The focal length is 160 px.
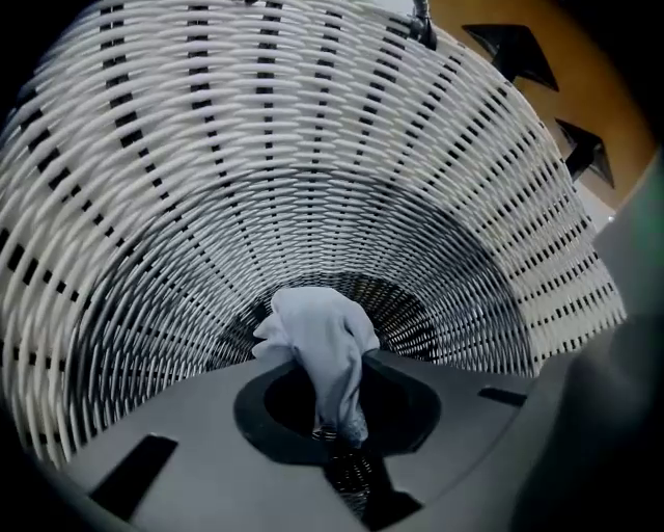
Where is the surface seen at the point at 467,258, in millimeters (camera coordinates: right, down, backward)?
(173, -13, -164)

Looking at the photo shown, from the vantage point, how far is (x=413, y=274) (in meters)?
0.231

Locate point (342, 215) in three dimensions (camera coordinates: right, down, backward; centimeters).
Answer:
(1.1, -5.8, -16.7)

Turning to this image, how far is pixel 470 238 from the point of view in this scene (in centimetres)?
14.7

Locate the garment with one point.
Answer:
(316, 342)

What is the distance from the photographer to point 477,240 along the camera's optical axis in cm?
14.2

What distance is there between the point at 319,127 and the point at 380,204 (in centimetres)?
9.8

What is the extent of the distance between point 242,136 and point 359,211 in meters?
0.129

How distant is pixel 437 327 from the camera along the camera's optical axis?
0.228m

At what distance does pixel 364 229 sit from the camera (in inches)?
7.33

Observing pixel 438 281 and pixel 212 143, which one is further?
pixel 438 281

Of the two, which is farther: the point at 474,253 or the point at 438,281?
the point at 438,281

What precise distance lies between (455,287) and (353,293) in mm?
161

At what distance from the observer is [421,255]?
8.00 inches

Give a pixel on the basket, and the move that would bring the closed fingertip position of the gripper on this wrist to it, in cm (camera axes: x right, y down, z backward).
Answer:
(312, 134), offset (-2.2, -14.9, 1.9)

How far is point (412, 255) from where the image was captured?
0.682 ft

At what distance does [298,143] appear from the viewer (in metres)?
0.093

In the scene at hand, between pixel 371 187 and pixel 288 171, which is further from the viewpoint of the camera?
pixel 371 187

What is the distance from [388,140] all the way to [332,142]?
0.046 metres
